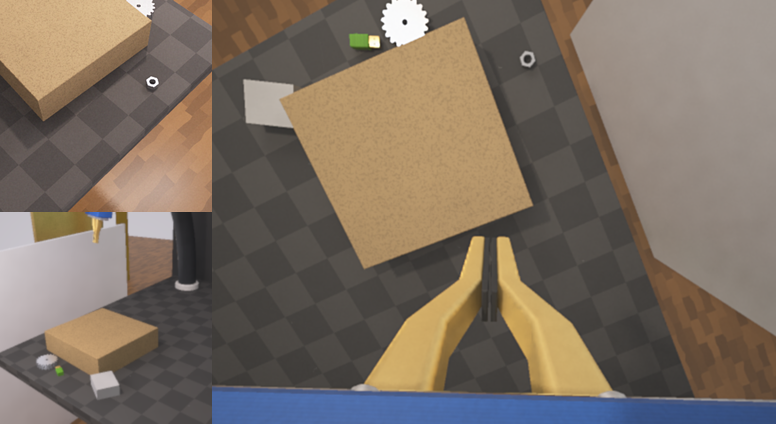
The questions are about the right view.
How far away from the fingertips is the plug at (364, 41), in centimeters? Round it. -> 34 centimeters
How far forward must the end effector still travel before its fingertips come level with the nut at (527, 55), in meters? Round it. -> 0.29 meters
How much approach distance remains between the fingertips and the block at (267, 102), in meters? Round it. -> 0.25 meters
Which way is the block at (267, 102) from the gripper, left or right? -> left
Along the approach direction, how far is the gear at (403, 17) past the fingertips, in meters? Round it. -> 0.28 meters
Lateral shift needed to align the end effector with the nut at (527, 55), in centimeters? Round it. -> right: 4 centimeters
